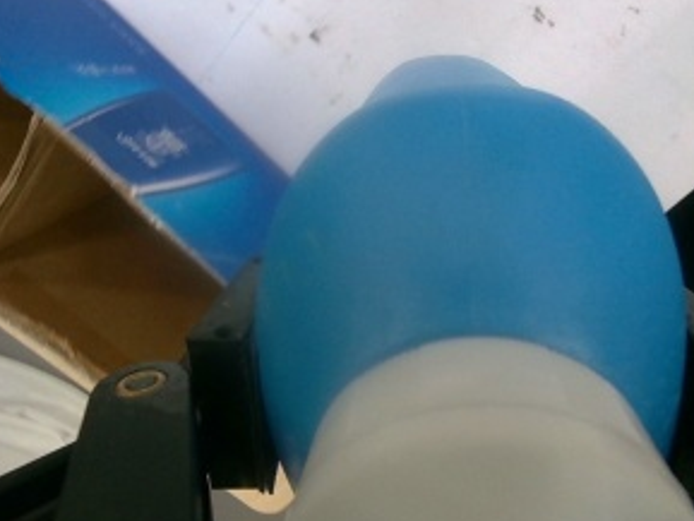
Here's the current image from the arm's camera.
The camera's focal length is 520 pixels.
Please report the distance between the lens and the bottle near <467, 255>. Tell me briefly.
It's about 6.8cm away.

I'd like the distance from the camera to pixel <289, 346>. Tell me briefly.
About 7.7cm.

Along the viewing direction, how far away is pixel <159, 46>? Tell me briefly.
Close to 36.8cm.

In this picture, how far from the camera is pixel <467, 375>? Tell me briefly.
About 5.8cm.

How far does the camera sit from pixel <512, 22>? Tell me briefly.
32.6cm.

